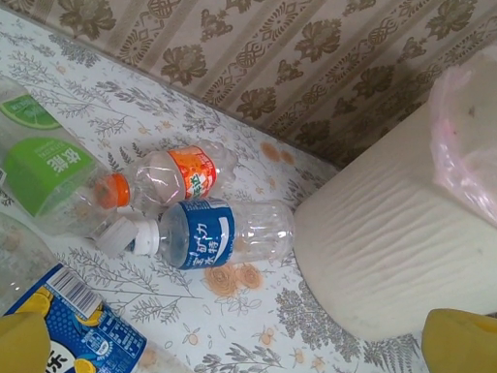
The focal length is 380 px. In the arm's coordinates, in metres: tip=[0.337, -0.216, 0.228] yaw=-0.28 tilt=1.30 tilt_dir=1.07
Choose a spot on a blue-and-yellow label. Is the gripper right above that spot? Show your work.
Blue-and-yellow label: at (79, 335)
Going straight down, the gripper lands: below the picture
Offset right in the picture ≈ 0.007 m
Offset up in the picture ≈ 0.050 m
Picture right, in the arm's axes = (cos(yaw), sin(yaw)) = (cos(-0.28), sin(-0.28)) = (0.961, -0.276)
Picture up, in the arm's axes = (-sin(yaw), cos(yaw)) = (0.276, 0.961)
Move = offset right · picture right + offset up · picture up = 0.007 · (0.961, -0.276) + 0.050 · (0.276, 0.961) = (0.021, 0.046) m
New position = tip + move = (0.337, -0.216) + (0.021, 0.046) = (0.358, -0.170) m
Distance to move = √(0.021² + 0.046²) = 0.051 m
Lined up (within 0.02 m)? 0.051 ≥ 0.02, so no
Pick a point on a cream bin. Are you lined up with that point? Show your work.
Cream bin: at (399, 238)
Going straight down, the gripper lands: below the picture
Offset right in the picture ≈ 0.260 m
Offset up in the picture ≈ 0.184 m
Picture right, in the arm's axes = (cos(yaw), sin(yaw)) = (cos(-0.28), sin(-0.28)) = (0.961, -0.276)
Picture up, in the arm's axes = (-sin(yaw), cos(yaw)) = (0.276, 0.961)
Move = offset right · picture right + offset up · picture up = 0.260 · (0.961, -0.276) + 0.184 · (0.276, 0.961) = (0.301, 0.105) m
New position = tip + move = (0.337, -0.216) + (0.301, 0.105) = (0.638, -0.111) m
Distance to move = √(0.301² + 0.105²) = 0.319 m
Lined up (within 0.02 m)? 0.319 ≥ 0.02, so no
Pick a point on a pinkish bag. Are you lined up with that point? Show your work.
Pinkish bag: at (485, 140)
Going straight down, the gripper lands: below the picture
Offset right in the picture ≈ 0.228 m
Offset up in the picture ≈ 0.203 m
Picture right, in the arm's axes = (cos(yaw), sin(yaw)) = (cos(-0.28), sin(-0.28)) = (0.961, -0.276)
Picture up, in the arm's axes = (-sin(yaw), cos(yaw)) = (0.276, 0.961)
Move = offset right · picture right + offset up · picture up = 0.228 · (0.961, -0.276) + 0.203 · (0.276, 0.961) = (0.275, 0.132) m
New position = tip + move = (0.337, -0.216) + (0.275, 0.132) = (0.612, -0.084) m
Distance to move = √(0.275² + 0.132²) = 0.305 m
Lined up (within 0.02 m)? 0.305 ≥ 0.02, so no
